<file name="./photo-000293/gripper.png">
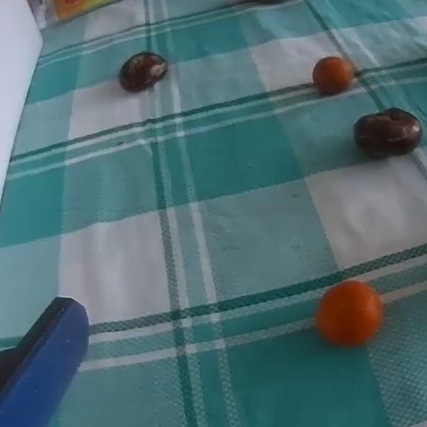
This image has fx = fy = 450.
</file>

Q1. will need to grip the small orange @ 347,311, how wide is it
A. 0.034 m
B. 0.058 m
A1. A

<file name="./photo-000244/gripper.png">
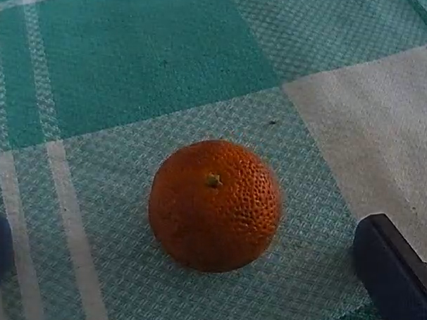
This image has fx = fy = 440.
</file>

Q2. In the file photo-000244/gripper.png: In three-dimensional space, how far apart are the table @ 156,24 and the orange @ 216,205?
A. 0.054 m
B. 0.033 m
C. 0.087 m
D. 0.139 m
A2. C

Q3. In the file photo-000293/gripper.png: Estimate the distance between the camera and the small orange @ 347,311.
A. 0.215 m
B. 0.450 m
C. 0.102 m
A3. A

